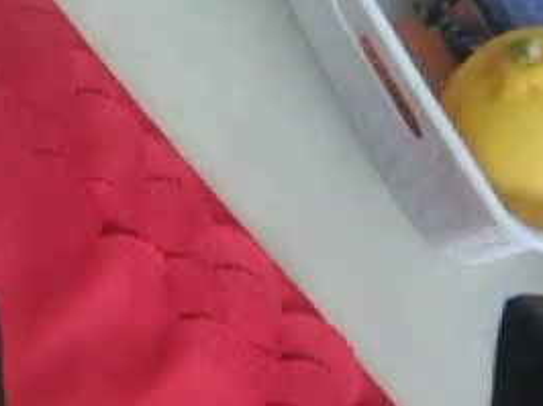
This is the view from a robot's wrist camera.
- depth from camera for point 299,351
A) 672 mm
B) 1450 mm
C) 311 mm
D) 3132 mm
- C)
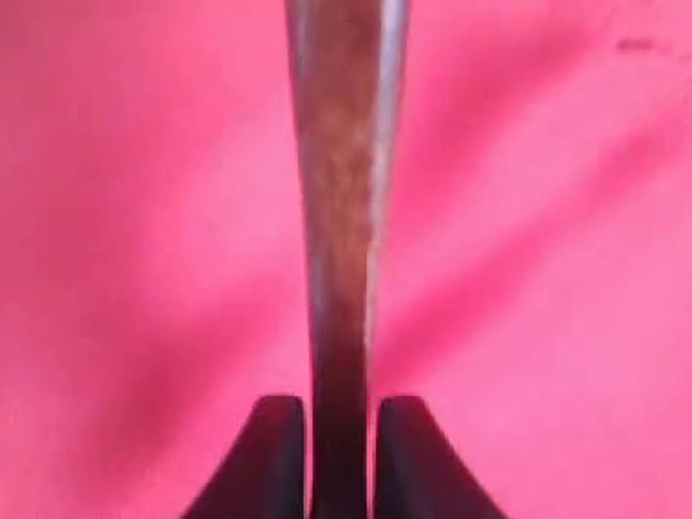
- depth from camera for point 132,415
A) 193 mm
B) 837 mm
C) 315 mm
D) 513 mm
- A)
